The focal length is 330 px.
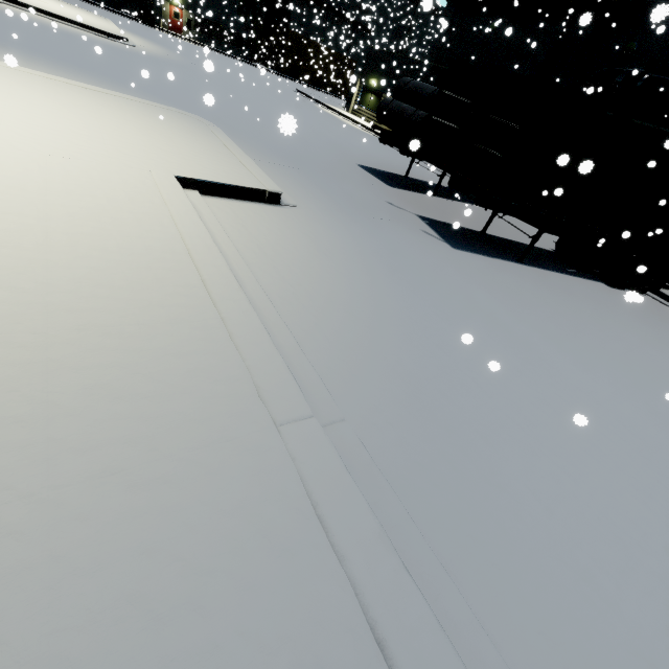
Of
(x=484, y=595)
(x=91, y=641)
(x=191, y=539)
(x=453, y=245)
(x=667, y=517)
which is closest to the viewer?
(x=91, y=641)

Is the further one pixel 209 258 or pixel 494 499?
pixel 209 258

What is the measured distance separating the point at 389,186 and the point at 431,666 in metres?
12.5

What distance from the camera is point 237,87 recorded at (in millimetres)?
20203

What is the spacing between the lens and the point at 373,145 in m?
19.8

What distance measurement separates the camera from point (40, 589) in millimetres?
1425

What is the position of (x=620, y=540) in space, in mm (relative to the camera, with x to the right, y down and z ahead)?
(2554, 1844, 2988)

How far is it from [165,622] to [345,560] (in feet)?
2.94

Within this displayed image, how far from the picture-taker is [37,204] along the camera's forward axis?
3.57 m

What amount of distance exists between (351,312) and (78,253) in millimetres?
3014

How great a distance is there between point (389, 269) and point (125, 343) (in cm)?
456

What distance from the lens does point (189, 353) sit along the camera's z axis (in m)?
2.68

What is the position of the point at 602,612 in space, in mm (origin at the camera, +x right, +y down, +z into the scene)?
(1948, 2016, 2430)

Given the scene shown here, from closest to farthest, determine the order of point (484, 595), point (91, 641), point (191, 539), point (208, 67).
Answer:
point (91, 641), point (191, 539), point (484, 595), point (208, 67)

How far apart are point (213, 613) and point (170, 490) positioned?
2.11 feet

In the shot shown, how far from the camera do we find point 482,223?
12.4 meters

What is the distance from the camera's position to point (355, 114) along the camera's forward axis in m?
30.2

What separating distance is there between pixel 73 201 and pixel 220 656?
456cm

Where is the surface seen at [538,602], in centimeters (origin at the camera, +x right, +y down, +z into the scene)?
(142, 187, 233)

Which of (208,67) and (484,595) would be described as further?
(208,67)

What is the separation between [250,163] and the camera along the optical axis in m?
7.33

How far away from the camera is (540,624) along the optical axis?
2232 millimetres

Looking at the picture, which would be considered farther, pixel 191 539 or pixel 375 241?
pixel 375 241
